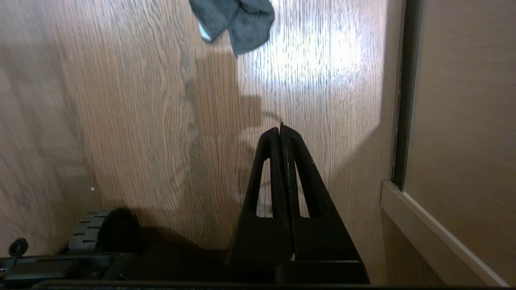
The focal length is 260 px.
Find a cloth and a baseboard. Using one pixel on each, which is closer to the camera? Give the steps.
Cloth: pixel (236, 20), depth ~ 44.3 cm
Baseboard: pixel (427, 237), depth ~ 38.1 cm
Compare the depths: 38.1 < 44.3
Answer: baseboard
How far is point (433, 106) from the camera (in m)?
0.373
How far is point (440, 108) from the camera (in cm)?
35.8
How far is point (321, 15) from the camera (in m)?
0.450
